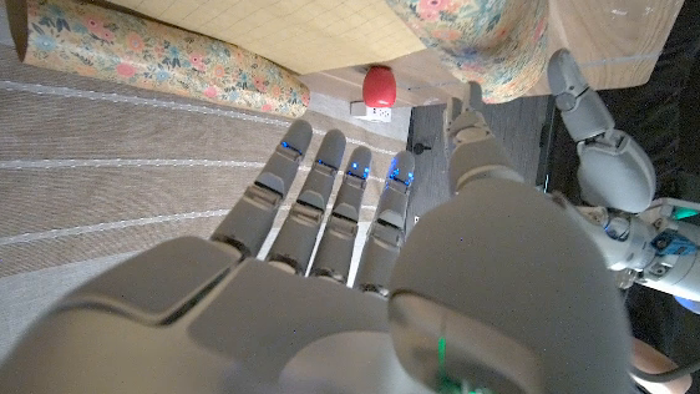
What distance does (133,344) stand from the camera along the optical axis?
53 millimetres

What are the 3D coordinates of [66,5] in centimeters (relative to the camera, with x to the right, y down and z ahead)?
(-37.0, -23.0, 39.1)

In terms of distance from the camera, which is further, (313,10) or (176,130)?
(176,130)

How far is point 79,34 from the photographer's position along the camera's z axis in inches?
15.75

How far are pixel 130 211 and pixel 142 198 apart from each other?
3.0 cm

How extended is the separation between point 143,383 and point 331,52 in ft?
1.768

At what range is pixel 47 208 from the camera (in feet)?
1.589

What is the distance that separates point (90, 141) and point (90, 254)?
7.49 inches

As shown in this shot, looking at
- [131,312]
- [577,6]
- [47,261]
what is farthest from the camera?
[47,261]

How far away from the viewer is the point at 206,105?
64.2cm

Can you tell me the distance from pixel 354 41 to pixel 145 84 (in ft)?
1.142

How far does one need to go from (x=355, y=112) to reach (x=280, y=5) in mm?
559

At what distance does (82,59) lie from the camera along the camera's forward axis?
411 mm

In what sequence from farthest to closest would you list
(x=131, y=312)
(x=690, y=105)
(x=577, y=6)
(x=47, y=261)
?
(x=690, y=105)
(x=47, y=261)
(x=577, y=6)
(x=131, y=312)

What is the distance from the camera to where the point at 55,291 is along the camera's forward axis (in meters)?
0.497

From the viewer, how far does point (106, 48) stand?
42.1 centimetres

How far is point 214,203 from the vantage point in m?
0.670

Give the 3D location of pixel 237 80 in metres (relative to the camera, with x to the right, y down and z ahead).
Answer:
(-0.215, -0.205, 0.552)

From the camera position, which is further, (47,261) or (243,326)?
(47,261)

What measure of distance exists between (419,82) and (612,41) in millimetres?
349

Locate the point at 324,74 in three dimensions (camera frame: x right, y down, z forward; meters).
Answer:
(-0.057, -0.260, 0.656)

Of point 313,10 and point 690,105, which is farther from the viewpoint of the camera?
point 690,105

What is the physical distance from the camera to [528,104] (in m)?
1.589
